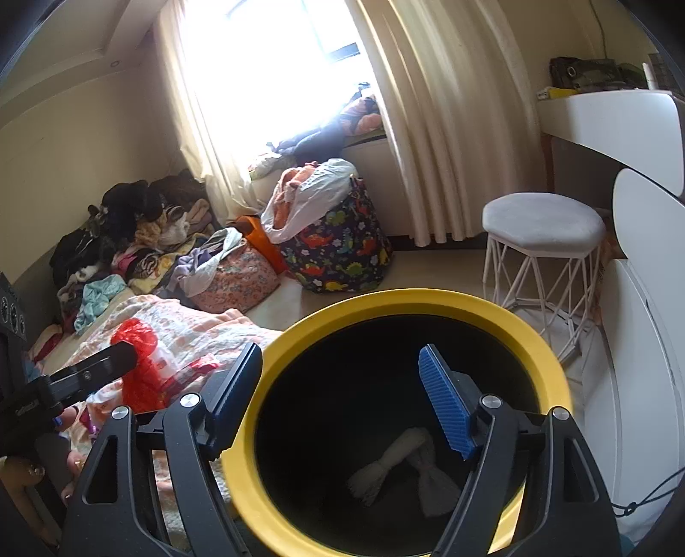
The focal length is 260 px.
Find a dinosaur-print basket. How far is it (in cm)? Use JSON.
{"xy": [343, 252], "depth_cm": 115.3}
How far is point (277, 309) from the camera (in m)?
1.41
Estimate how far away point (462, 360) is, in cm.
23.1
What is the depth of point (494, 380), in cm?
19.5
